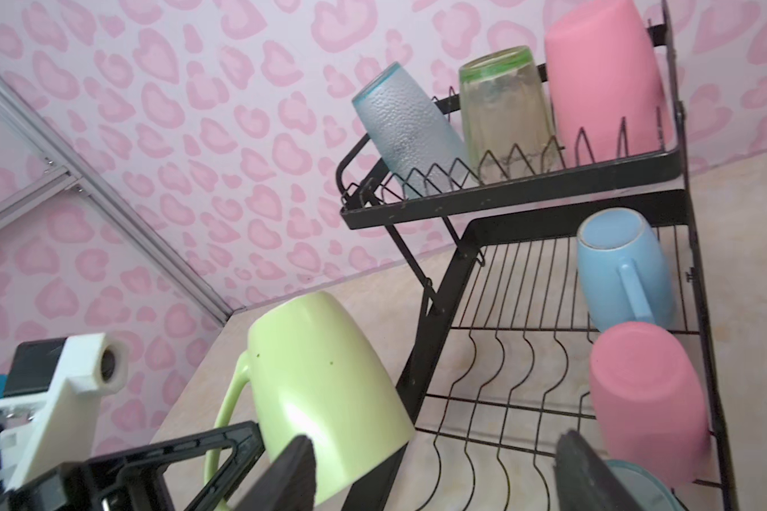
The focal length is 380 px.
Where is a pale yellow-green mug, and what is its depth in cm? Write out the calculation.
Location: (310, 364)
Edges: (250, 326), (359, 477)
Size in the image = sqrt((359 - 250)^2 + (477 - 326)^2) = 186 px
Actual size: about 10.4 cm
Depth = focal length * actual size / size in the image = 380 * 10.4 / 186 = 21.2 cm
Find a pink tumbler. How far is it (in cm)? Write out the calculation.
Location: (644, 381)
Edges: (627, 322), (672, 487)
Size in the image = sqrt((672 - 627)^2 + (487 - 322)^2) = 171 px
Actual size: about 11.8 cm
Depth = focal length * actual size / size in the image = 380 * 11.8 / 171 = 26.2 cm
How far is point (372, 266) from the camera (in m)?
0.78
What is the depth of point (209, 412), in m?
0.65
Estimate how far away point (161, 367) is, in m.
0.79
